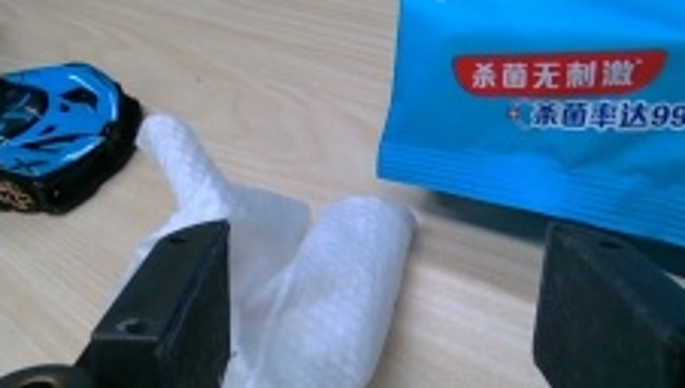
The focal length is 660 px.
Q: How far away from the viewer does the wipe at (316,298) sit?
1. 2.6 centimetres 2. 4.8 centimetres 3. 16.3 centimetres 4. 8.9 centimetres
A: 3.
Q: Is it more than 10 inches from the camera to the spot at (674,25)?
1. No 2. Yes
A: 1.
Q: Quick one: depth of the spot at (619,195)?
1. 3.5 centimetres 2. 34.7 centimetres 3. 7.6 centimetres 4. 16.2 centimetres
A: 4.
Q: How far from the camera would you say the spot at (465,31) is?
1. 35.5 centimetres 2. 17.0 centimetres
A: 2.
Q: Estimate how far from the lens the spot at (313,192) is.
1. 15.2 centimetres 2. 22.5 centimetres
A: 2.
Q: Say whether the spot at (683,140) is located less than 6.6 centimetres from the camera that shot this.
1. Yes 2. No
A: 2.
